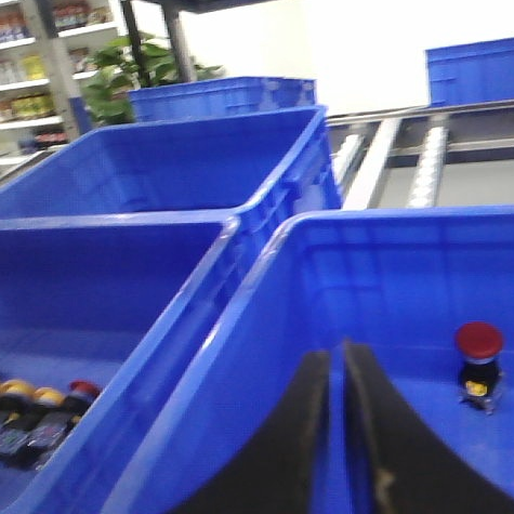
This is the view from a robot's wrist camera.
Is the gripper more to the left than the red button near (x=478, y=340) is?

yes

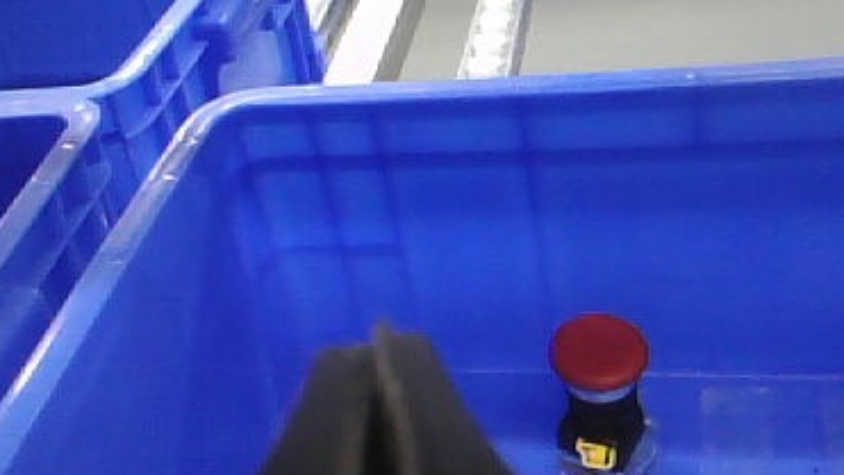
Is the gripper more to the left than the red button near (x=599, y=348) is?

yes

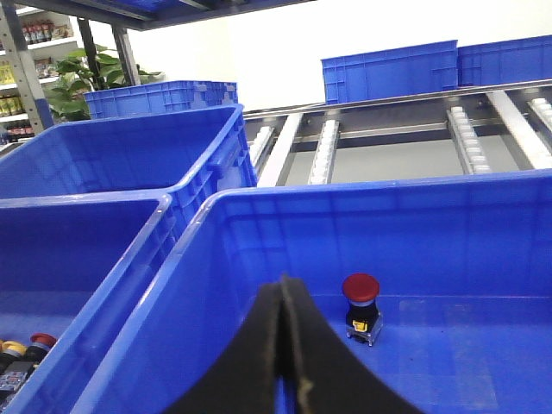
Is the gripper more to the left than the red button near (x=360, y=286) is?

yes

